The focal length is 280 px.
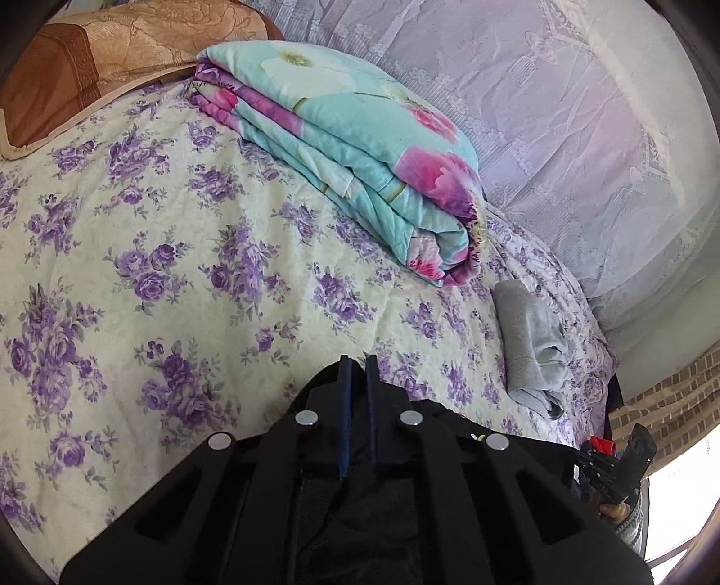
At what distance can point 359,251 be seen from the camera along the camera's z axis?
27.4 centimetres

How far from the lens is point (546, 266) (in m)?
0.602

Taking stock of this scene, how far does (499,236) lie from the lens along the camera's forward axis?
22.70 inches

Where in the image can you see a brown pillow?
(90,68)

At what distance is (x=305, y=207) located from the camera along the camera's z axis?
252 millimetres

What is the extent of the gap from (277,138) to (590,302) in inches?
38.84

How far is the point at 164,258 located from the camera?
0.479 ft

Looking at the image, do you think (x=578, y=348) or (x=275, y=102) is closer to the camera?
(x=275, y=102)

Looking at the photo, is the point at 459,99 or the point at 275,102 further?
the point at 459,99

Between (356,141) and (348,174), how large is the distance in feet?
0.121

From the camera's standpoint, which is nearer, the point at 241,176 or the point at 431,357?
the point at 241,176

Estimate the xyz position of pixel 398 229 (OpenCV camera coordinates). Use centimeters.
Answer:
(4.4, -7.0, 28.6)

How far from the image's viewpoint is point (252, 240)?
0.194 meters

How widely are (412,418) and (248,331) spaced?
120 mm

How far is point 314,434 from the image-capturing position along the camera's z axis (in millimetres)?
73

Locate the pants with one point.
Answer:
(360, 518)

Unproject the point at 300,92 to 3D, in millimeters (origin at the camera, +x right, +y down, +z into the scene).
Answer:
(-61, -218, 234)

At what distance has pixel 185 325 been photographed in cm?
13.9

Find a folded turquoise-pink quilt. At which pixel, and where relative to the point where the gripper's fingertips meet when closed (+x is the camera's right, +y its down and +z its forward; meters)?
(360, 158), offset (0.004, -0.178, 0.133)

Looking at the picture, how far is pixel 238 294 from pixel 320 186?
6.57 inches

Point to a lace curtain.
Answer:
(563, 135)
